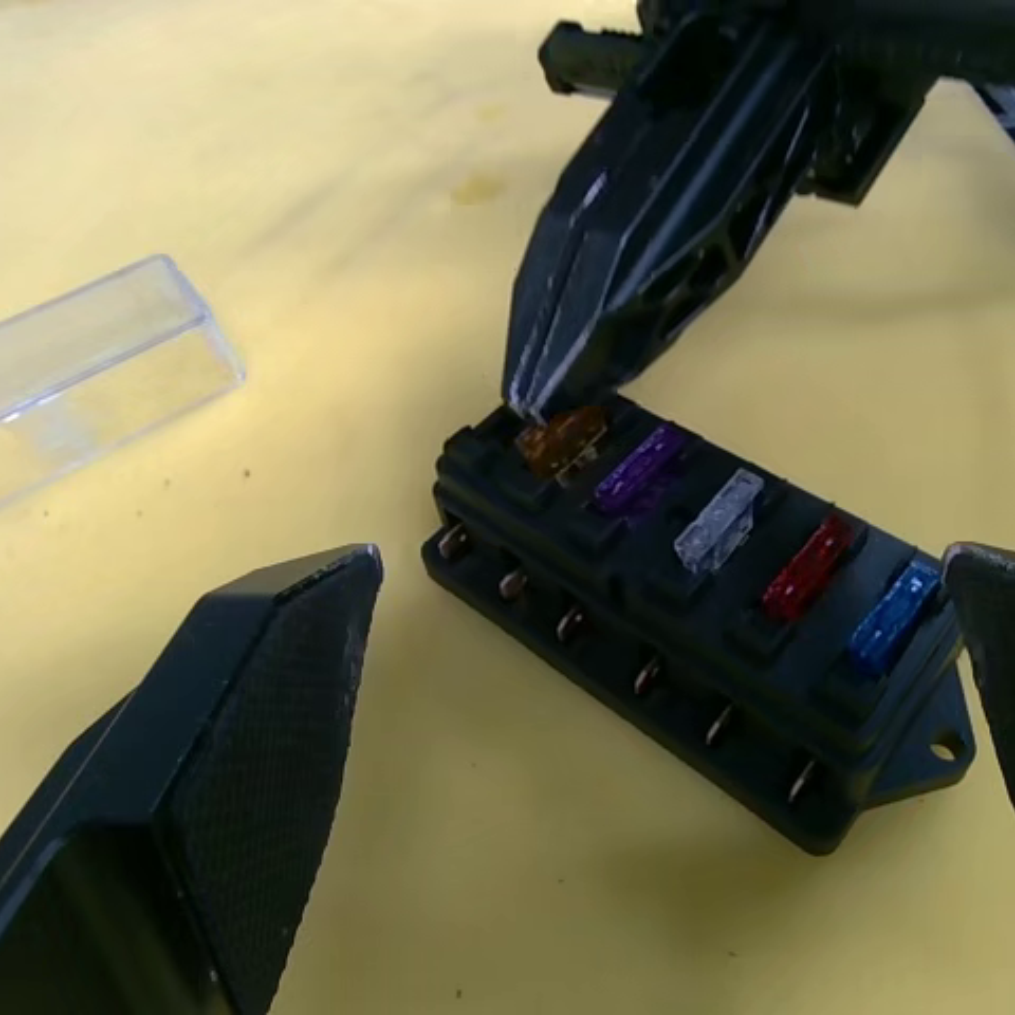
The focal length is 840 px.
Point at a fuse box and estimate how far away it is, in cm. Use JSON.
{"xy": [755, 624], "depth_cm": 13.1}
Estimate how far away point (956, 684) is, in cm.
14.4
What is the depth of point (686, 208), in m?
0.129
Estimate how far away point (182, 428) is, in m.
0.205
